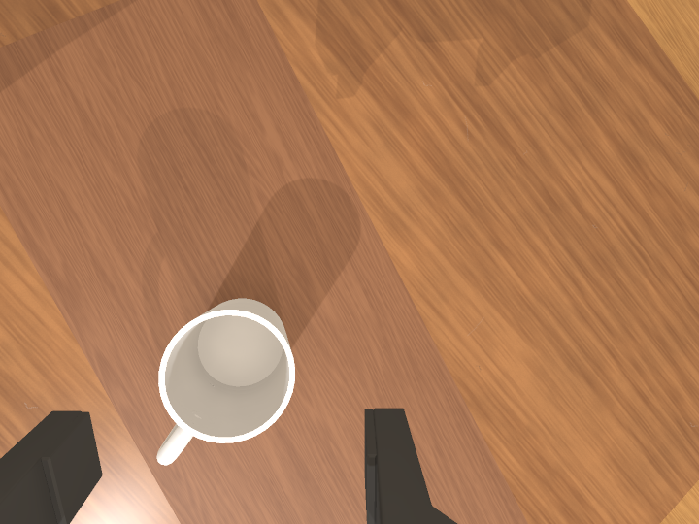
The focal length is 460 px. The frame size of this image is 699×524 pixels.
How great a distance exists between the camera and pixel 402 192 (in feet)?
1.218

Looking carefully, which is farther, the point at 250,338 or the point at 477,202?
the point at 477,202

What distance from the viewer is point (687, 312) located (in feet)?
1.356

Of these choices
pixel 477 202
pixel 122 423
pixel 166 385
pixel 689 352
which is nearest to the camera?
pixel 166 385

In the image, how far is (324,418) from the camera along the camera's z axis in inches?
14.00

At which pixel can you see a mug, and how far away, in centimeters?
(225, 376), 34.0 centimeters

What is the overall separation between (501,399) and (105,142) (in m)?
0.363

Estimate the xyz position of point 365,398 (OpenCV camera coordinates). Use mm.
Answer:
(12, 106, 361)

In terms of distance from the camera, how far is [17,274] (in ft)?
1.058

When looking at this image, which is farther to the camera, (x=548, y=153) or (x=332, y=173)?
(x=548, y=153)

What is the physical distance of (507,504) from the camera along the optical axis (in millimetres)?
379

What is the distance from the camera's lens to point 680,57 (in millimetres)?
1442

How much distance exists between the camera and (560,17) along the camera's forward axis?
0.400 m

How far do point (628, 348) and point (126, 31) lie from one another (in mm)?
476

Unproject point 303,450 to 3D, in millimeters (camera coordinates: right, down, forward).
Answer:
(-35, 143, 352)

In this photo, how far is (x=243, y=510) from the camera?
343 millimetres

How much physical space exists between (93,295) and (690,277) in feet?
1.621

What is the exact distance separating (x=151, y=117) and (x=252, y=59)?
8.7cm
